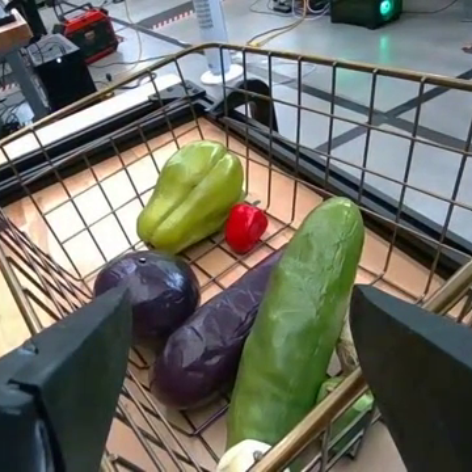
- Were the cucumber and the green pepper at [192, 194] swapped, would the camera then see the cucumber to the left or right of the green pepper at [192, 194]?
- Left
- Would pulling the cucumber toward the green pepper at [192, 194] mean dragging it to the left in the image?
- Yes
- Treated as a south-up map, would the green pepper at [192, 194] lie to the south of the cucumber?
- Yes
